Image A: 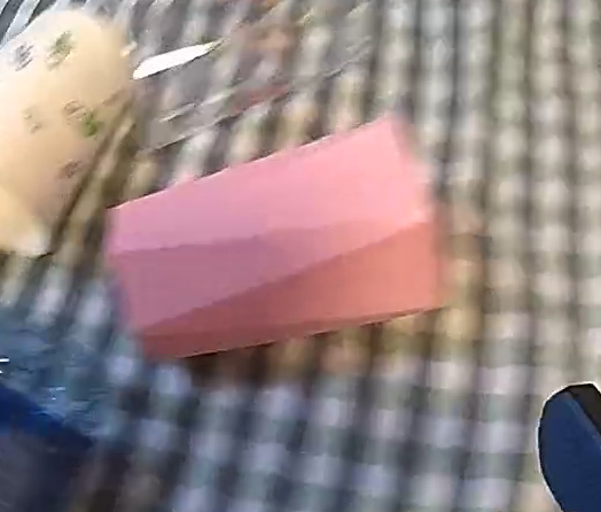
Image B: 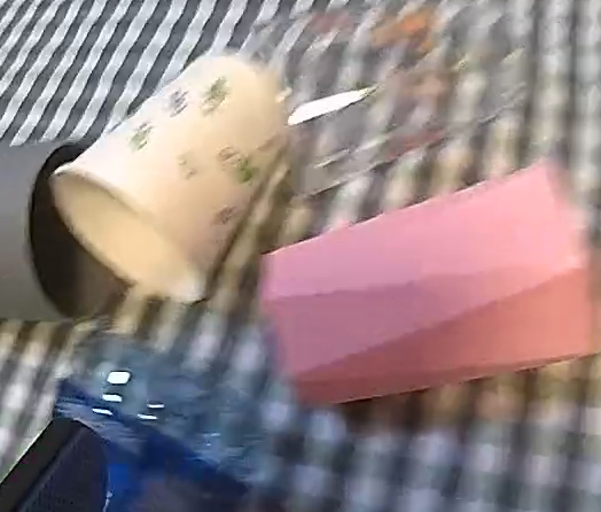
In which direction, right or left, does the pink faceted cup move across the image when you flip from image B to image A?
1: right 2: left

2

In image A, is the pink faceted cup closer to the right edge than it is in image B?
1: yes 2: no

2

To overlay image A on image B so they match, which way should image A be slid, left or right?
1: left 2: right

2

